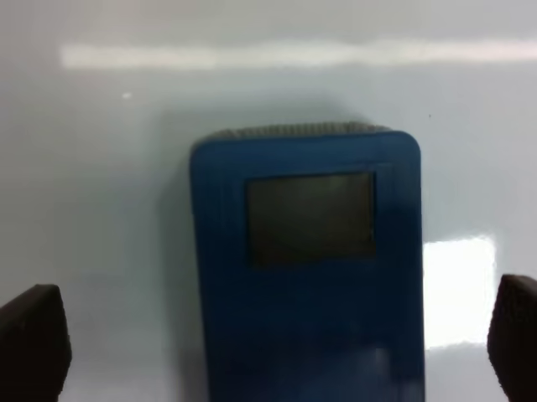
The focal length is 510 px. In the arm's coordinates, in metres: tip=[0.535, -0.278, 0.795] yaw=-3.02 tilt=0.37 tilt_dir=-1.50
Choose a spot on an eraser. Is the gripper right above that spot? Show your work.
Eraser: pixel (306, 268)
Going straight down, the gripper lands at: (280, 326)
Error right in the image ≈ 0.007 m
Error up in the image ≈ 0.013 m
Image right, in the arm's axes = (cos(yaw), sin(yaw)) = (cos(-3.02), sin(-3.02)) = (-0.993, -0.121)
Image up, in the arm's axes = (-sin(yaw), cos(yaw)) = (0.121, -0.993)
Move = error right × image right + error up × image up = 0.007 × (-0.993, -0.121) + 0.013 × (0.121, -0.993) = (-0.005, -0.014) m
Goal = tip + move = (0.535, -0.278) + (-0.005, -0.014) = (0.530, -0.292) m
Distance to move = √((-0.005)² + (-0.014)²) = 0.015 m
Lined up (within 0.02 m)? 0.015 < 0.02, so yes
